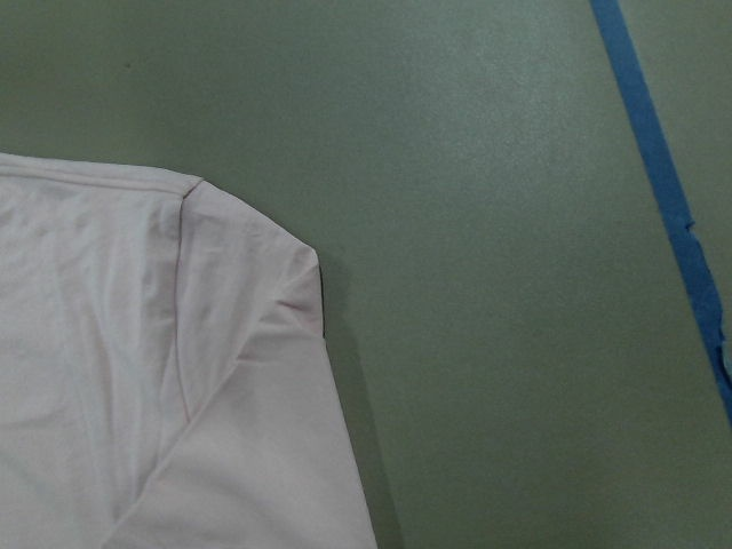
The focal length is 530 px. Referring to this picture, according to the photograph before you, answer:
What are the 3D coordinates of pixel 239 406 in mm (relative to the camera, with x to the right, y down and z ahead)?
(-53, 56, 221)

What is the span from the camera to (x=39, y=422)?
0.801 feet

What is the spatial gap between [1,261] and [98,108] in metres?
0.090

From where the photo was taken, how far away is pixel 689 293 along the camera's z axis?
0.196 metres

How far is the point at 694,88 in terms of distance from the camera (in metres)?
0.206

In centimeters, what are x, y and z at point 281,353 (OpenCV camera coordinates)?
(-3.5, 3.4, 21.8)

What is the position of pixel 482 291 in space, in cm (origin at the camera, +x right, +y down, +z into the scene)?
(4.6, 0.7, 21.2)

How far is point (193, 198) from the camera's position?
0.243 m

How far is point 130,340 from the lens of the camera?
0.786 feet

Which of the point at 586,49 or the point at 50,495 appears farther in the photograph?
the point at 50,495

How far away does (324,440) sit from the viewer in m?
0.214

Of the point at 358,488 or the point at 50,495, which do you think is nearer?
the point at 358,488

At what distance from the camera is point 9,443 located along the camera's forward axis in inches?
9.67

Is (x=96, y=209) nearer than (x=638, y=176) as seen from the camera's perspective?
No

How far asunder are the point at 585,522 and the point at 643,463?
1.17 inches

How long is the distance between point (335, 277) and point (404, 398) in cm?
5.8

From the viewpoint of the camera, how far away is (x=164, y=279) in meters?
0.241

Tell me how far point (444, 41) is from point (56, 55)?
20.2 cm

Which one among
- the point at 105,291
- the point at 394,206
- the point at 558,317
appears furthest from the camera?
the point at 105,291

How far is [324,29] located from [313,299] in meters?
0.126

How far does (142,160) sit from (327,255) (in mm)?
106

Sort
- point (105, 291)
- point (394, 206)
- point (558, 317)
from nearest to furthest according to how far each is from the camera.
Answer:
point (558, 317), point (394, 206), point (105, 291)

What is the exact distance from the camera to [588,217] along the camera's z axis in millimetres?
207
